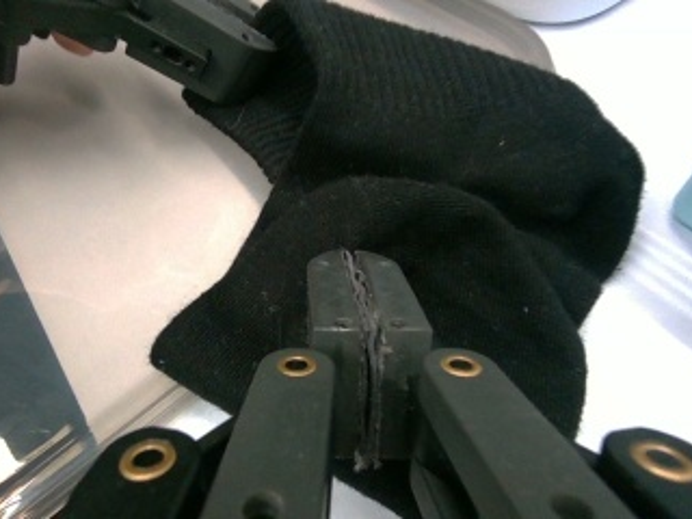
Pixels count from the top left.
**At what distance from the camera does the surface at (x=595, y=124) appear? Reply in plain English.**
The camera is separated from the surface at (x=595, y=124) by 11.0 cm.

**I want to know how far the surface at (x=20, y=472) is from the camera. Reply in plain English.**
The scene depth at the surface at (x=20, y=472) is 10.6 cm.

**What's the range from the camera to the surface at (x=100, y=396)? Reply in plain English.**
The photo places the surface at (x=100, y=396) at a depth of 11.4 cm.

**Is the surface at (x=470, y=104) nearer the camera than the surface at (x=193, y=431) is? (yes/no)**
no

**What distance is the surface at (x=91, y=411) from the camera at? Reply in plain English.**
The distance from the camera to the surface at (x=91, y=411) comes out to 11.3 cm.

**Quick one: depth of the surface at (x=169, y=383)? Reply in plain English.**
From the lens, the surface at (x=169, y=383) is about 11.4 cm away.

